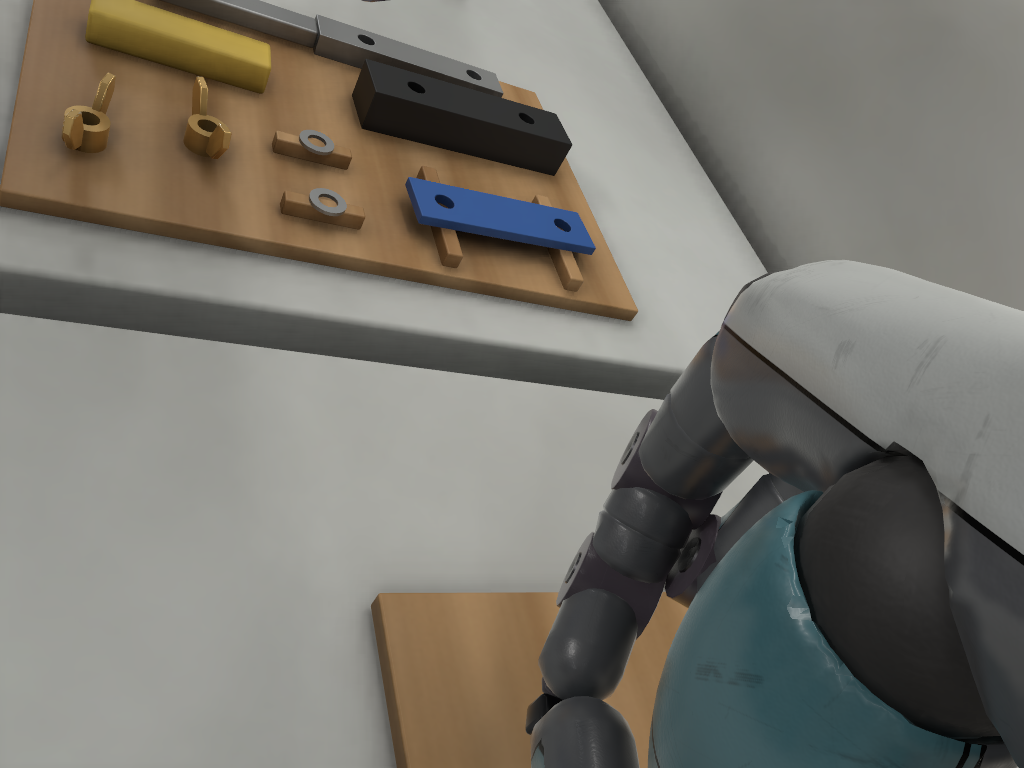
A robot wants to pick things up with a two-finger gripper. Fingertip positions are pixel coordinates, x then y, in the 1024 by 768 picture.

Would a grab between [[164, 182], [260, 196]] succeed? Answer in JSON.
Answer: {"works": false, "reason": "misses"}

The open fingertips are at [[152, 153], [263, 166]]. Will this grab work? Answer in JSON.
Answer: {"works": true}

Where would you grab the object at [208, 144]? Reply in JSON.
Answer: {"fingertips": [[140, 123], [259, 145]]}

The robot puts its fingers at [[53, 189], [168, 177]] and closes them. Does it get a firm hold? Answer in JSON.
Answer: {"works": false, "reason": "misses"}

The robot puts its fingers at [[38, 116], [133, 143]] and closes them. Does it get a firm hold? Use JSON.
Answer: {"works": true}

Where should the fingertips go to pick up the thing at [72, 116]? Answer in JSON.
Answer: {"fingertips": [[30, 116], [140, 143]]}

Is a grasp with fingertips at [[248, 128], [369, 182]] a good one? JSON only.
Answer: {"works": true}

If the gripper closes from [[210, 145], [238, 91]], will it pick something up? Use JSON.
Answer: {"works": false, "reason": "misses"}

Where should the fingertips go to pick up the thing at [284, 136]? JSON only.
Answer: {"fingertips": [[300, 190], [317, 122]]}

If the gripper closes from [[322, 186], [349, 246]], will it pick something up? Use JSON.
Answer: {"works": true}

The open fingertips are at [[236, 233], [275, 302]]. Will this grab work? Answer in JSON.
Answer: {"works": false, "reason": "misses"}

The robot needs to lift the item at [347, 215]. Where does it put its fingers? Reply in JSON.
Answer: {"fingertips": [[302, 185], [338, 245]]}

